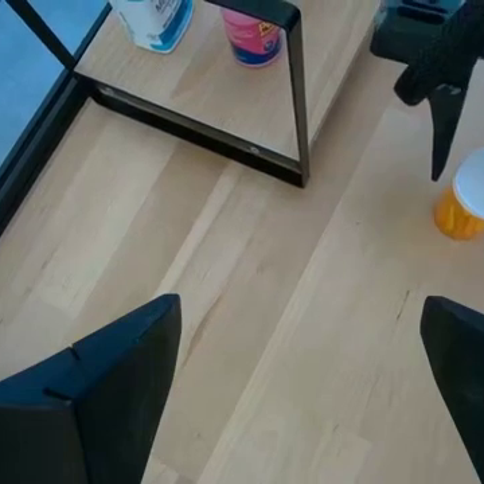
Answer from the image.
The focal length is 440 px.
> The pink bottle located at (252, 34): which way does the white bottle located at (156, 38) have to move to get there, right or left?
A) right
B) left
A
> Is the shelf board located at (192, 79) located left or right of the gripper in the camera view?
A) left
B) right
A
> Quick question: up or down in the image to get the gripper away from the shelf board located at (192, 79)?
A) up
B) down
B
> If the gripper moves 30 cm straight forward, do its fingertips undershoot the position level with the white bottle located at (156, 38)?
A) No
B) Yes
A
